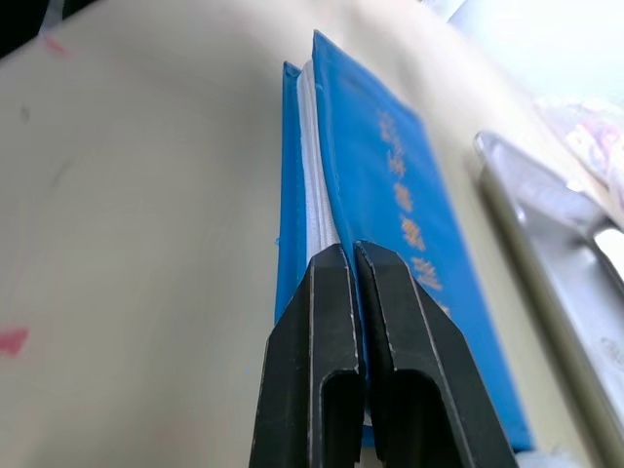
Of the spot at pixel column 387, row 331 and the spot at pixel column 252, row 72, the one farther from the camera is the spot at pixel column 252, row 72.
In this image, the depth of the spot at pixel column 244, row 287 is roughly 0.107 m.
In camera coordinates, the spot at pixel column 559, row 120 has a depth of 0.596 m.
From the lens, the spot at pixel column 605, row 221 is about 0.346 m away.
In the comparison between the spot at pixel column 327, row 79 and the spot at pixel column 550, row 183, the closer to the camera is the spot at pixel column 327, row 79.
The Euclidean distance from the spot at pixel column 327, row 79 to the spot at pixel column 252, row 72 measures 0.039 m.
